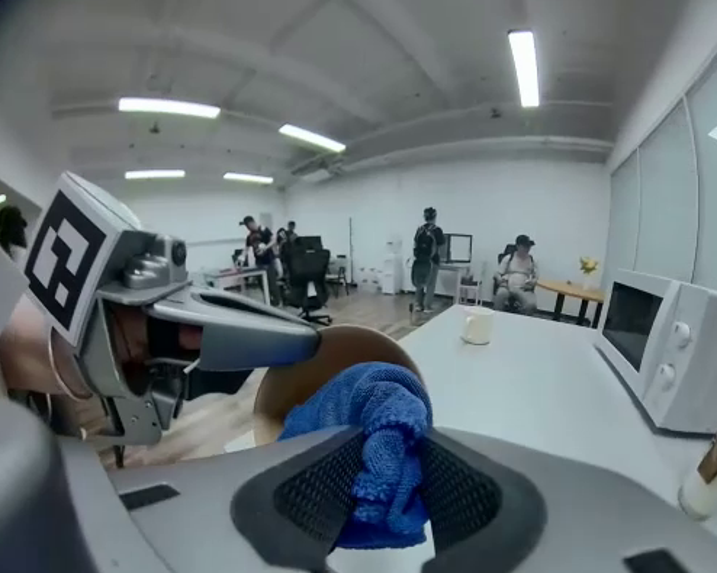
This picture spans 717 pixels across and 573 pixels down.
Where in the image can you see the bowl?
(301, 361)

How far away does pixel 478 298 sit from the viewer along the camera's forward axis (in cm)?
324.4

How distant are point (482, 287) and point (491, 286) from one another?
0.499 feet

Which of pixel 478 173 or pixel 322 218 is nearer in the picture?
pixel 478 173

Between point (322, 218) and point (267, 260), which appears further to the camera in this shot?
point (322, 218)

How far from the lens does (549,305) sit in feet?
8.642

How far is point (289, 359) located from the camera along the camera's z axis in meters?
0.136

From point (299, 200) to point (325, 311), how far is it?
432.0 centimetres

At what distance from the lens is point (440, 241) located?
3.036 m

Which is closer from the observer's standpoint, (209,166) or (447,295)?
(447,295)

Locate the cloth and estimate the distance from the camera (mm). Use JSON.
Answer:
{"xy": [373, 453], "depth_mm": 80}

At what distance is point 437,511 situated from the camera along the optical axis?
0.060 meters

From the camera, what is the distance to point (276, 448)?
7.2 cm

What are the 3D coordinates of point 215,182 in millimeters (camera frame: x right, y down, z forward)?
(-3619, -2676, 5045)

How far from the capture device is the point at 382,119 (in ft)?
12.258

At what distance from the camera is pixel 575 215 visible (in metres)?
2.315

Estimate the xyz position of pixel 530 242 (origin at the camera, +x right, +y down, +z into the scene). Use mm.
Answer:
(2157, -630, 2310)

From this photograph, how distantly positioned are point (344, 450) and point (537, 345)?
2.218ft

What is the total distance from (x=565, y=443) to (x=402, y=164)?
16.166 feet
